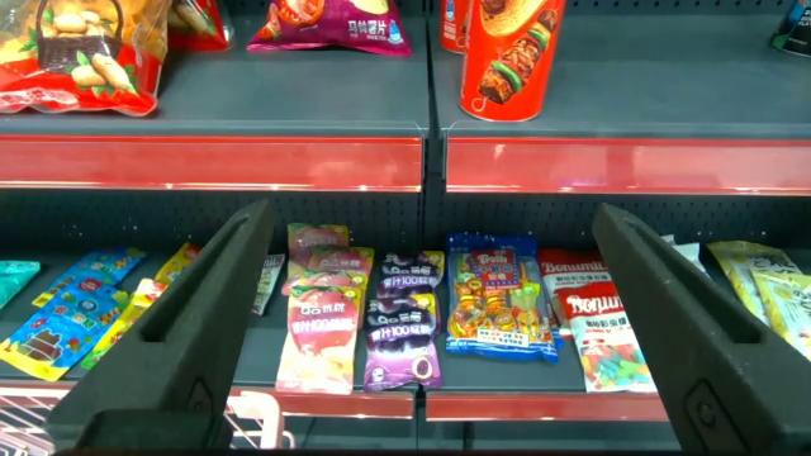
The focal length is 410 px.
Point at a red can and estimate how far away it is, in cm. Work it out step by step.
Pixel: (513, 24)
Opposite edges: (465, 52), (552, 63)
Apparent size = sqrt((552 - 465)**2 + (63 - 52)**2) = 88 px
Physical size ~ 6.2 cm
Distance = focal length * physical size / apparent size = 410 * 6.2 / 88 = 28.9 cm
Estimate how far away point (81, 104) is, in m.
0.32
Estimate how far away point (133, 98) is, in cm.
31.9
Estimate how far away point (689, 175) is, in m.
0.29
